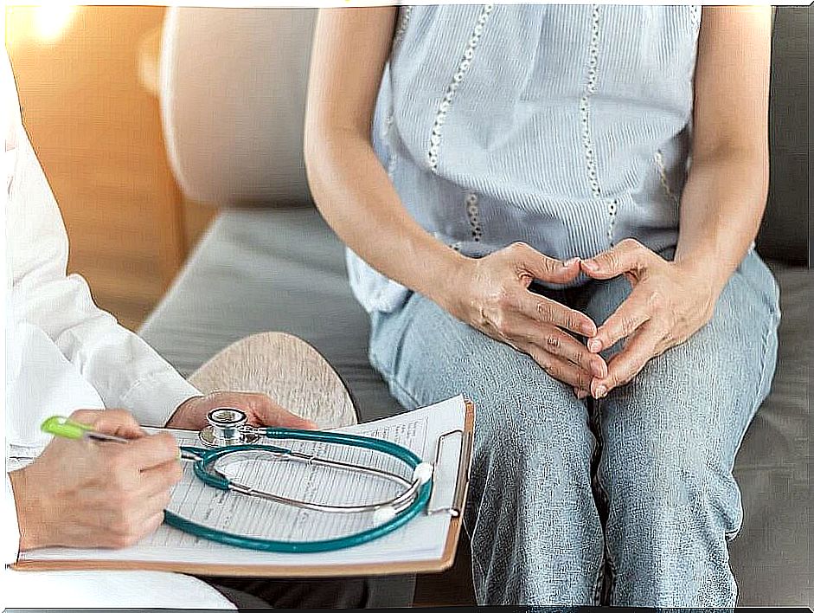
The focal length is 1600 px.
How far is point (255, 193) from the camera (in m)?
1.711
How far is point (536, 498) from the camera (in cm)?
112.6
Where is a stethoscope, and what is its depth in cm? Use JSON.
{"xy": [247, 438], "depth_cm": 110.6}
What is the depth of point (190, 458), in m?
1.084
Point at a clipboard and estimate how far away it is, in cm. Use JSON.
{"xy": [308, 570], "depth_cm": 98.5}
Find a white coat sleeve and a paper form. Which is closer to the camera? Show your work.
White coat sleeve: pixel (77, 307), depth ≈ 117.9 cm
Paper form: pixel (304, 487), depth ≈ 107.0 cm
Comparison: 107.0 < 117.9
Closer: paper form
